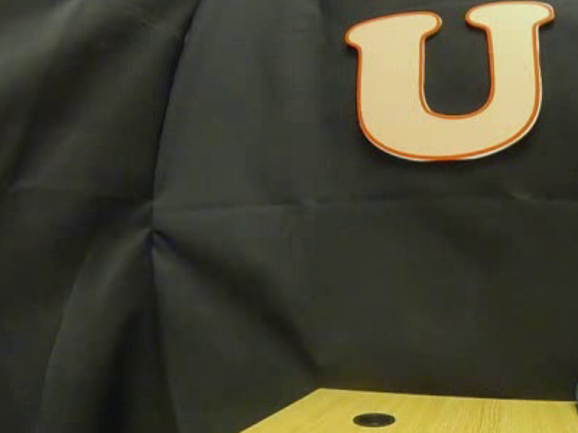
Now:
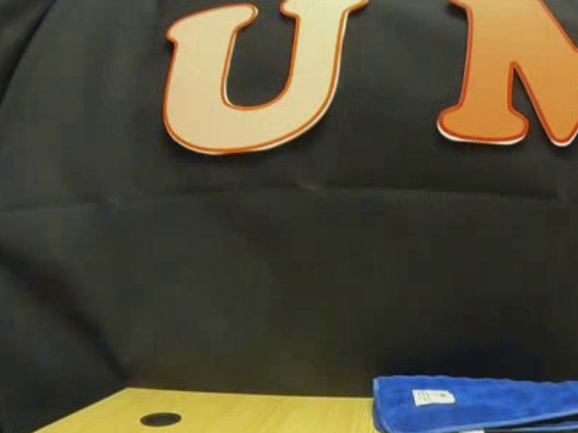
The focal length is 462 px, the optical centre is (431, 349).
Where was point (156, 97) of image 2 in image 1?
[348, 101]
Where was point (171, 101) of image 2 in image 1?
[365, 107]
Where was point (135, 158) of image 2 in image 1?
[330, 161]
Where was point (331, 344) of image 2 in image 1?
[544, 349]
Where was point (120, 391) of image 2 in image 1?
[315, 392]
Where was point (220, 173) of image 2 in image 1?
[423, 180]
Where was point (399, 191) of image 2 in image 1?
out of view
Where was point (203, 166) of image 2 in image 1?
[405, 172]
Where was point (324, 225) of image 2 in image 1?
[541, 234]
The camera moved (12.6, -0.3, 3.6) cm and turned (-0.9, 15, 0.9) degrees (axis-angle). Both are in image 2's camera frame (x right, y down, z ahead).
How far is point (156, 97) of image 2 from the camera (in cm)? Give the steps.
Match in image 1: (348, 101)
Lens distortion: too large to triangulate
Depth ≈ 48.8 cm
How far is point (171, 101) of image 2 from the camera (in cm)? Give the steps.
Match in image 1: (365, 107)
Lens distortion: too large to triangulate
Depth ≈ 48.9 cm
